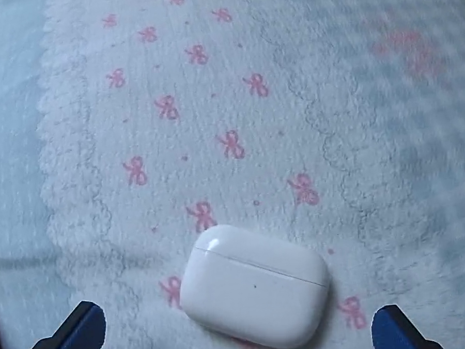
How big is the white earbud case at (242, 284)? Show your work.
Real span ≈ 5.7 cm
Opposite edges: (186, 268), (323, 307)
Span in the image = √((323 − 186)² + (307 − 268)²) = 142 px
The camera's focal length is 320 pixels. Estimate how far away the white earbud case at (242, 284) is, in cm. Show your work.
Depth = focal length × real span ÷ span in the image = 320 × 5.7 ÷ 142 = 12.8 cm
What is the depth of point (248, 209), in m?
0.14
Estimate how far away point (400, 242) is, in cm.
13.1
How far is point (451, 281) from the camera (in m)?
0.12
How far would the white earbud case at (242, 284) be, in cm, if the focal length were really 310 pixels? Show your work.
Depth = focal length × real span ÷ span in the image = 310 × 5.7 ÷ 142 = 12.4 cm
